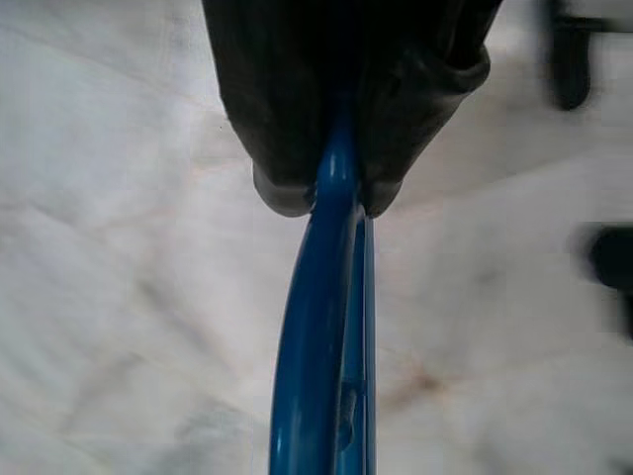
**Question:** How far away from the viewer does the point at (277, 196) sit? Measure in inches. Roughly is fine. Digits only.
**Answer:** 3

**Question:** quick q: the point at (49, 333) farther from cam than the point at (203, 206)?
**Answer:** Yes

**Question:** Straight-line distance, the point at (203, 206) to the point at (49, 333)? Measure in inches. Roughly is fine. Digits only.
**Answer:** 17

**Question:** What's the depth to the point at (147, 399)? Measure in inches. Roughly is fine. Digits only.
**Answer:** 29

